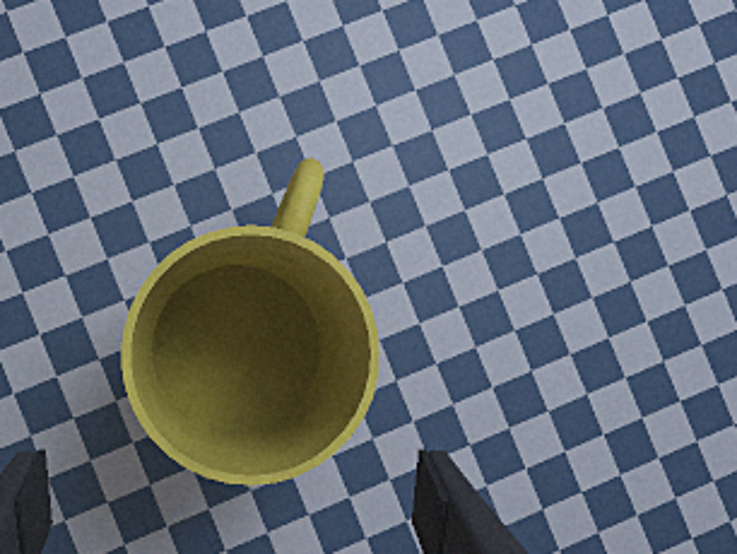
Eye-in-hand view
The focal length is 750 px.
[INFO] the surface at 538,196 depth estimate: 37.7 centimetres.
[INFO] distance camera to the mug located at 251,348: 33.7 centimetres.
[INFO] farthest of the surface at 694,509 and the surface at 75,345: The surface at 694,509.
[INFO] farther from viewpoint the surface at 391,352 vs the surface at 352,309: The surface at 391,352.
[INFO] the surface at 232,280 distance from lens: 33.7 centimetres.
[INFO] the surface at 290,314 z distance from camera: 34.2 centimetres.
